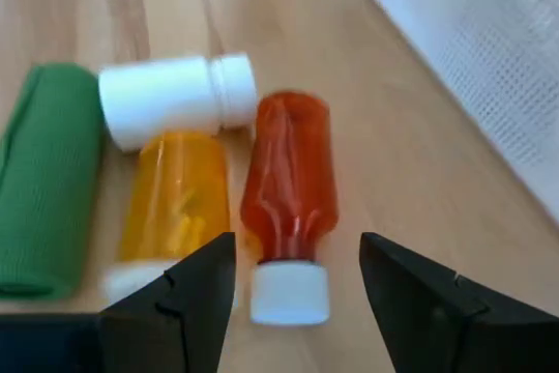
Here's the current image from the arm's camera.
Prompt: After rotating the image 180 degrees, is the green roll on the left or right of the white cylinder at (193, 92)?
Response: Right

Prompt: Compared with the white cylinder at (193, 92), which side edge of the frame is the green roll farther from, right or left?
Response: Right

